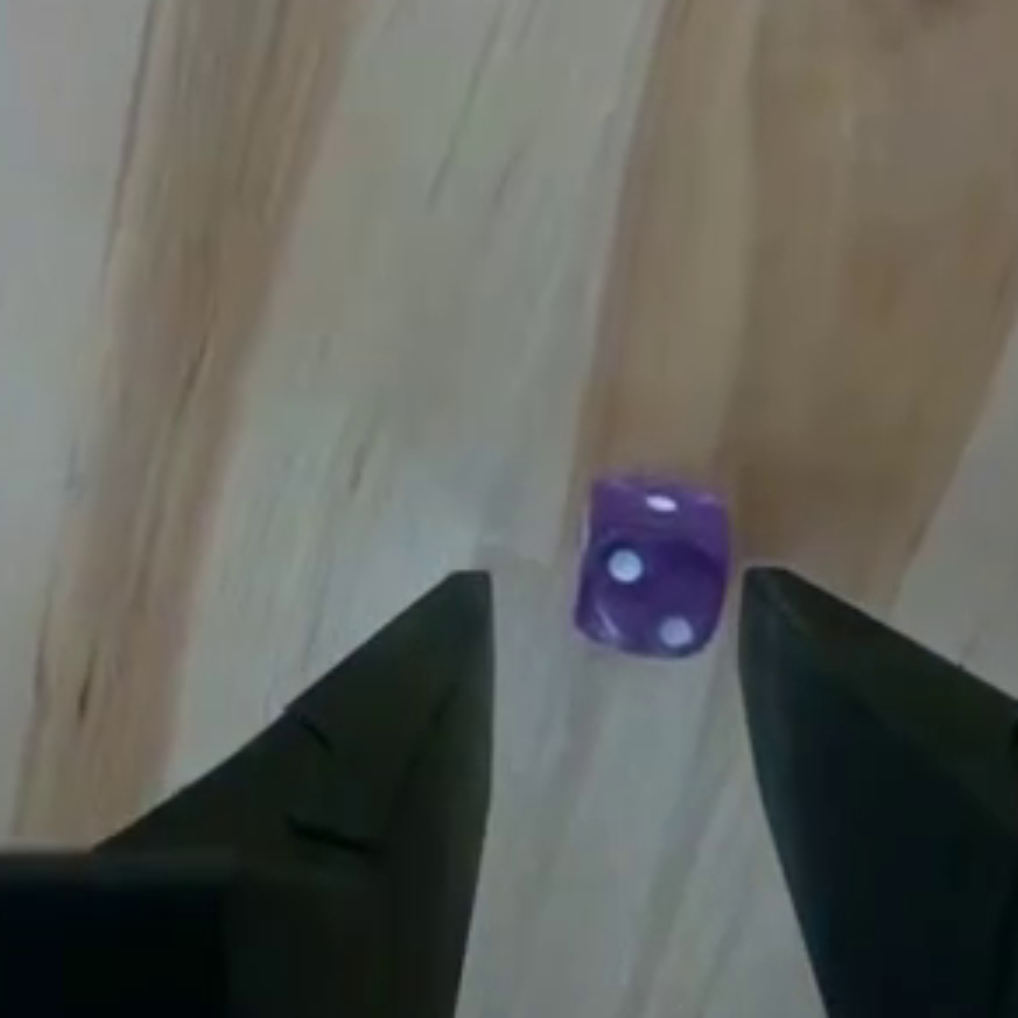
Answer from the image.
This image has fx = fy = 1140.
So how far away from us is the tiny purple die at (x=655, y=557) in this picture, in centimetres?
around 10.9 centimetres
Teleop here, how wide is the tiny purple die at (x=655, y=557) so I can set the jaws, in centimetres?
around 1.4 centimetres
